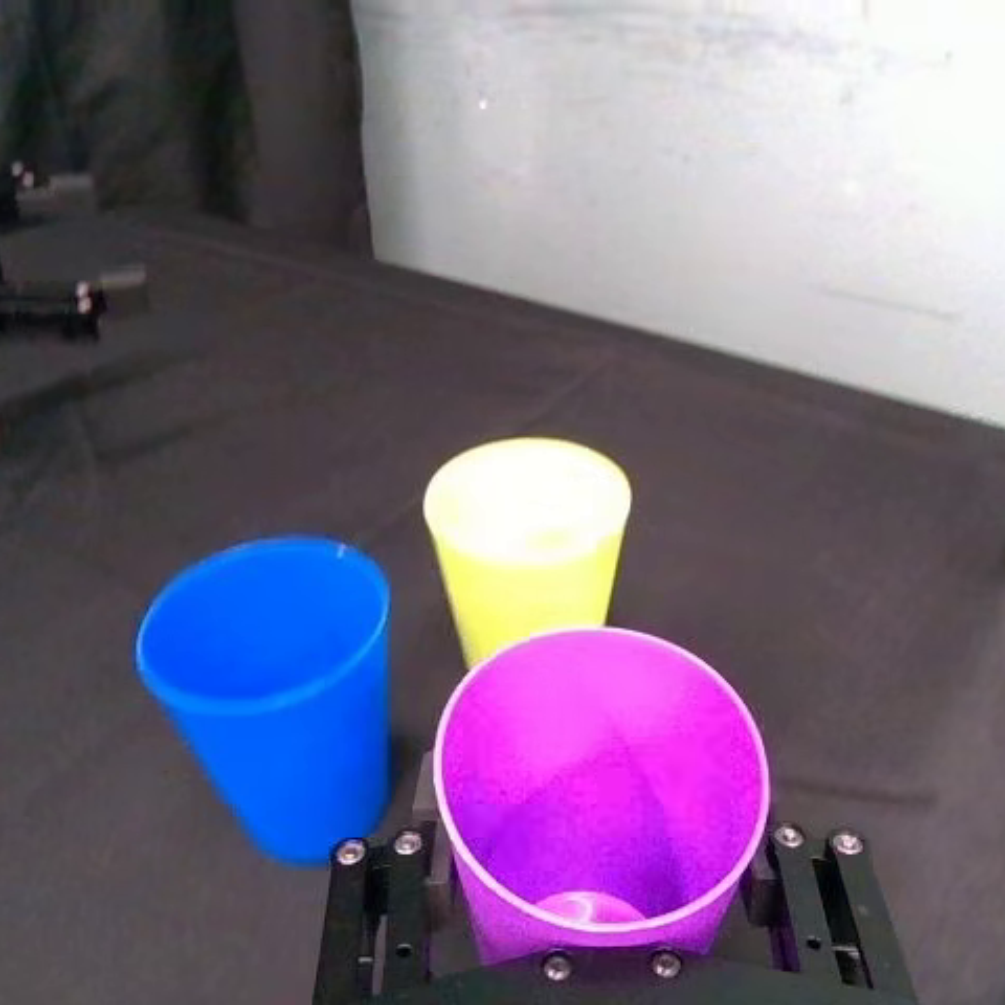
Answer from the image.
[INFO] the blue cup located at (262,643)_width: 5.6 cm.
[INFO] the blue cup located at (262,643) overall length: 9.1 cm.
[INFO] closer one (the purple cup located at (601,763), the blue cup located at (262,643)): The purple cup.
